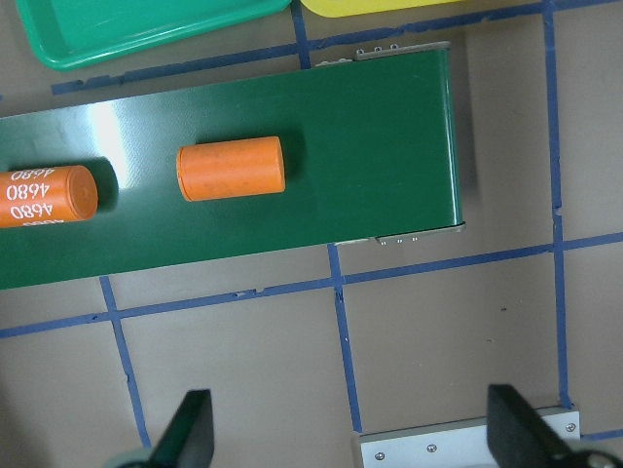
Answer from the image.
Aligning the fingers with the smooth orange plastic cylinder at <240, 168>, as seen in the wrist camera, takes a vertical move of 8.7cm up.
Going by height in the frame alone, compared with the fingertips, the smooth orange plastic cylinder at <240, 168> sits higher.
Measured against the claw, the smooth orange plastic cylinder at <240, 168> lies left.
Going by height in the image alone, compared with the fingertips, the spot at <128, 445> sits lower.
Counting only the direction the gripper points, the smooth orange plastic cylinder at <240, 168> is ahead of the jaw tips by 20.8cm.
